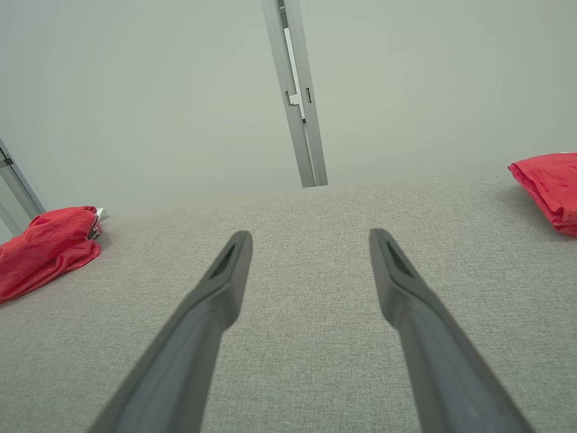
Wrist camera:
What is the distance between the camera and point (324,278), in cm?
The depth is 29.1 cm.
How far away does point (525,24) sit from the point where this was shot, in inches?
It's 22.2 in away.
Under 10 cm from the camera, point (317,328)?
no
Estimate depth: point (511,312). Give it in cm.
About 21.7 cm.
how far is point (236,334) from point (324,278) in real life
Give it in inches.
Straight line: 3.7 in.
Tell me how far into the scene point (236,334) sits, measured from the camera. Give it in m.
Maybe 0.260 m.
